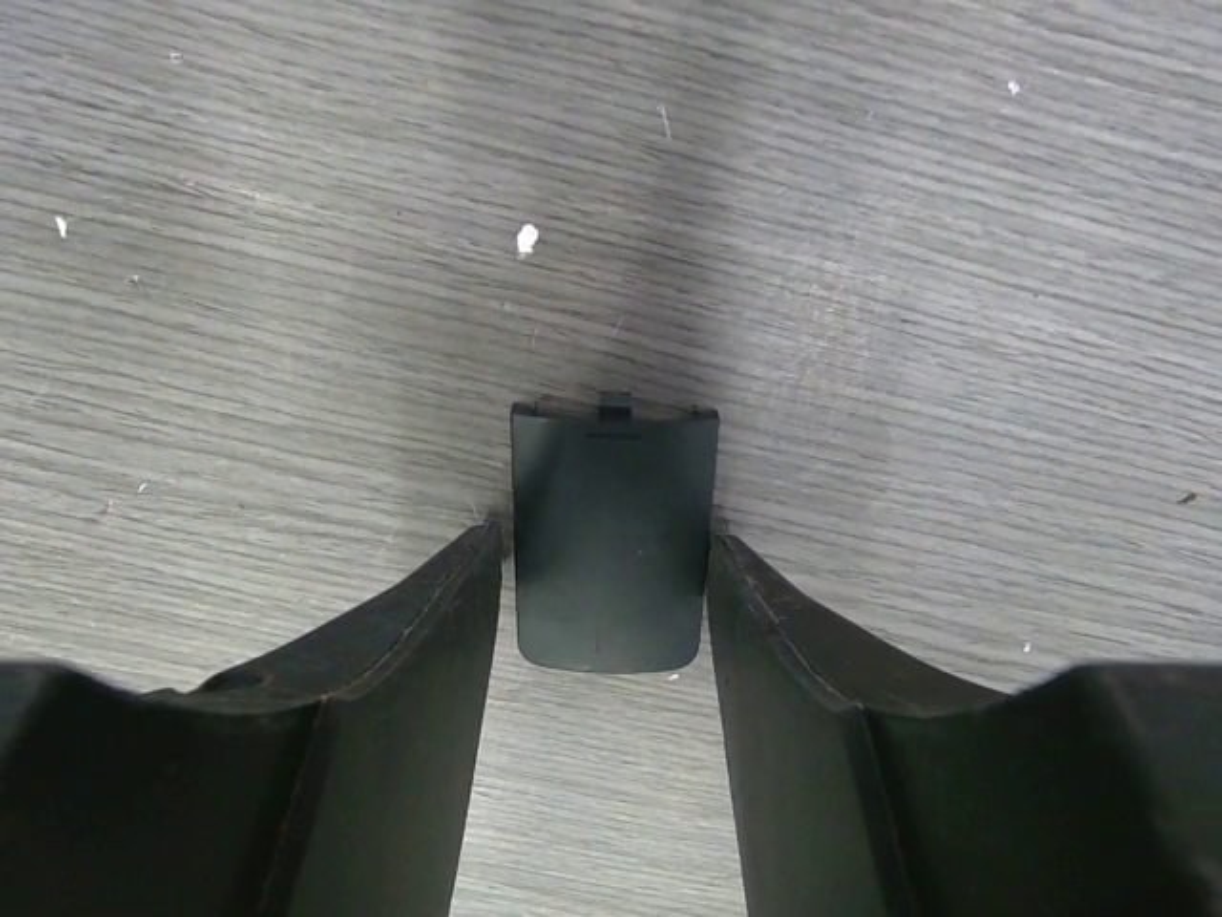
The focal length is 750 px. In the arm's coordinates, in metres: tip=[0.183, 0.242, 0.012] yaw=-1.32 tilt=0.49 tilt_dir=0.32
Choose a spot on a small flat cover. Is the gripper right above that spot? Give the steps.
Small flat cover: at (611, 537)
Going straight down, the gripper lands at: (599, 548)
Offset right in the picture ~ 0.002 m
Offset up in the picture ~ 0.006 m
Picture right, in the arm's axes = (cos(yaw), sin(yaw)) = (cos(-1.32), sin(-1.32)) = (0.248, -0.969)
Picture up, in the arm's axes = (-sin(yaw), cos(yaw)) = (0.969, 0.248)
Move = offset right * picture right + offset up * picture up = 0.002 * (0.248, -0.969) + 0.006 * (0.969, 0.248) = (0.006, 0.000) m
New position = tip + move = (0.183, 0.242) + (0.006, 0.000) = (0.189, 0.242) m
Length of the move = sqrt(0.006**2 + 0.000**2) = 0.006 m
Lined up (within 0.02 m)? 0.006 < 0.02, so yes
